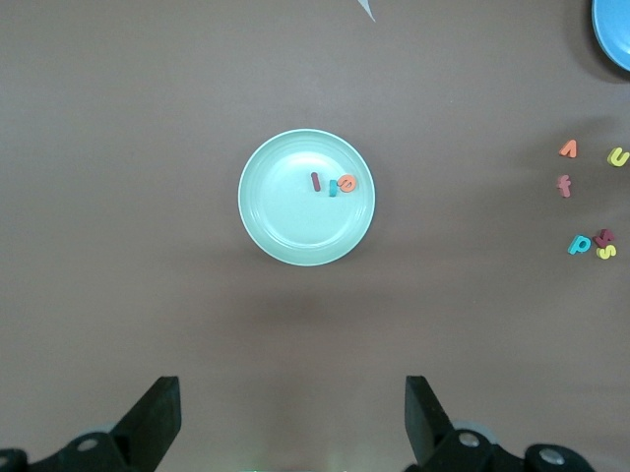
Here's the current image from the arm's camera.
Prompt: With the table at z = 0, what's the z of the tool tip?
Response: 0.426 m

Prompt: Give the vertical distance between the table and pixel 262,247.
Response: 0.021 m

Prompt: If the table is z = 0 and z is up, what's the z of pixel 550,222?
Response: 0.000 m

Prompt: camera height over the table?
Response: 0.575 m

